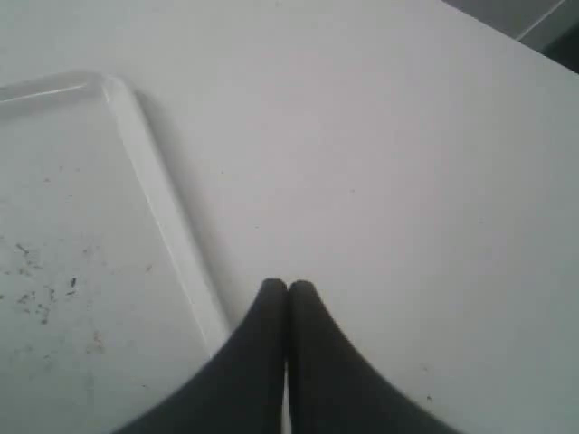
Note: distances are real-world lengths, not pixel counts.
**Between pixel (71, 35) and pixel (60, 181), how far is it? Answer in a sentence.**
Pixel (71, 35) lies at a distance from pixel (60, 181) of about 11.7 cm.

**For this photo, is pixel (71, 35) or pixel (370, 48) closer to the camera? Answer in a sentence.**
Of pixel (71, 35) and pixel (370, 48), the lower depth value goes to pixel (71, 35).

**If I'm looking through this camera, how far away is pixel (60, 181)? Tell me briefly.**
The distance between the lens and pixel (60, 181) is 30.1 cm.

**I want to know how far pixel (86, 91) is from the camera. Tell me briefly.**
The range from the camera to pixel (86, 91) is 32.3 cm.

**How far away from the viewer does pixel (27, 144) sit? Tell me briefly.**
The distance between the lens and pixel (27, 144) is 30.4 cm.

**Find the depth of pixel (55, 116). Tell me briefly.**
The distance from the camera to pixel (55, 116) is 31.5 cm.

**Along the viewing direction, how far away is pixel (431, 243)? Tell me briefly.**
The scene depth at pixel (431, 243) is 34.8 cm.

